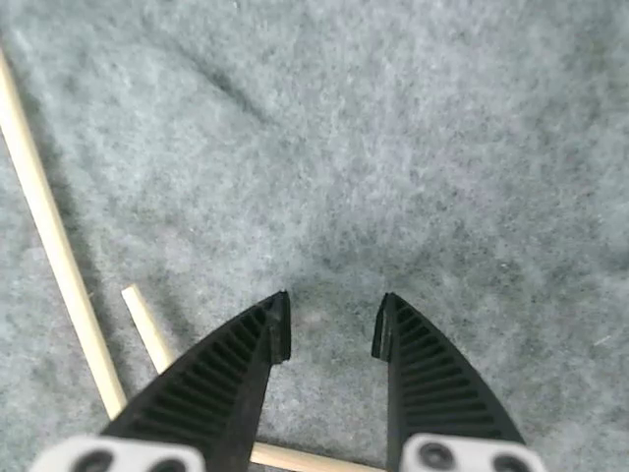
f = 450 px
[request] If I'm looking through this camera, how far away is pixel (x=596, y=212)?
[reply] ~12.6 cm
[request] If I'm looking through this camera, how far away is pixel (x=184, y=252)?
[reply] ~12.5 cm
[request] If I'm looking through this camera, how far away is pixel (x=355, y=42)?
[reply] ~11.5 cm
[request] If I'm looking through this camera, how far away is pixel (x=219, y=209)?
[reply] ~12.3 cm
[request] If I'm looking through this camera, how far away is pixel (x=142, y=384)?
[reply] ~13.4 cm
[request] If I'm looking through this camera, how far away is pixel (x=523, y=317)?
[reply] ~13.1 cm
